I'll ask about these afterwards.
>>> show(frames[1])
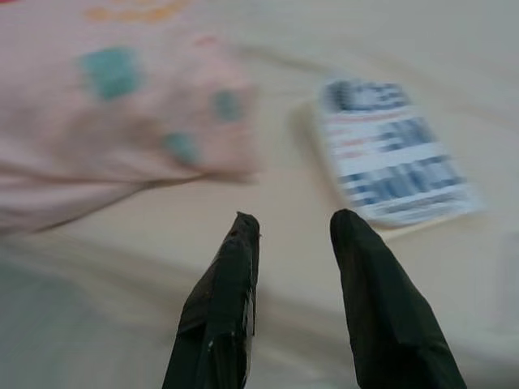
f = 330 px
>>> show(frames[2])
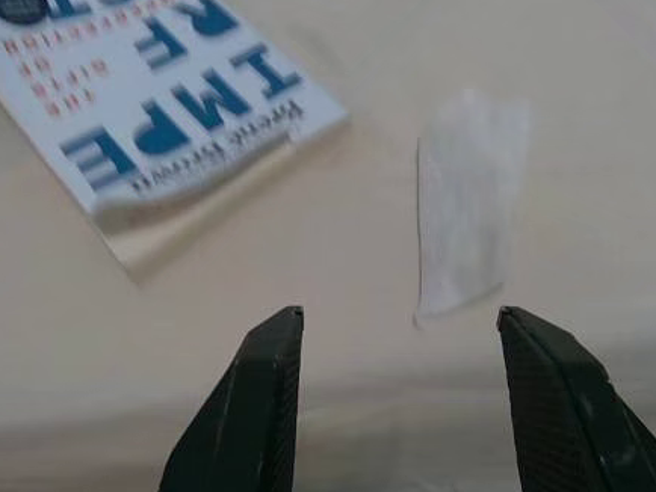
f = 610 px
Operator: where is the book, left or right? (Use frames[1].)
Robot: right
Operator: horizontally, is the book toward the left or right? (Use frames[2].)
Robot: left
